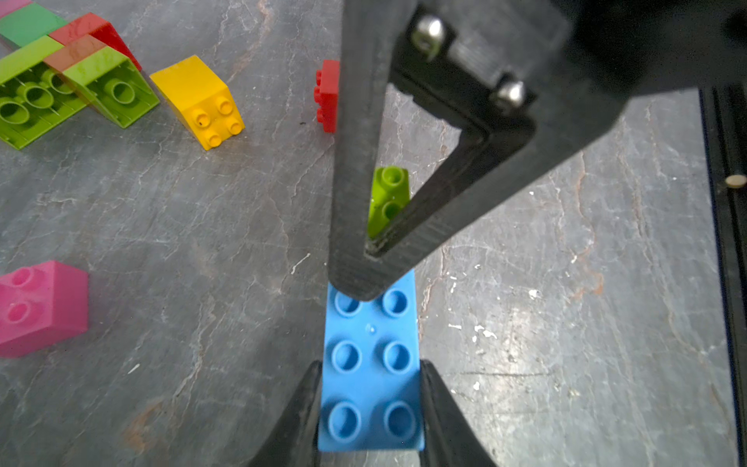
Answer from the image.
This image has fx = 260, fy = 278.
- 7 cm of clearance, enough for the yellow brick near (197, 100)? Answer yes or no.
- yes
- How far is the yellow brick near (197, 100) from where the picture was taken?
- 15.9 cm
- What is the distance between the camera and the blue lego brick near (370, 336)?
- 8.7 cm
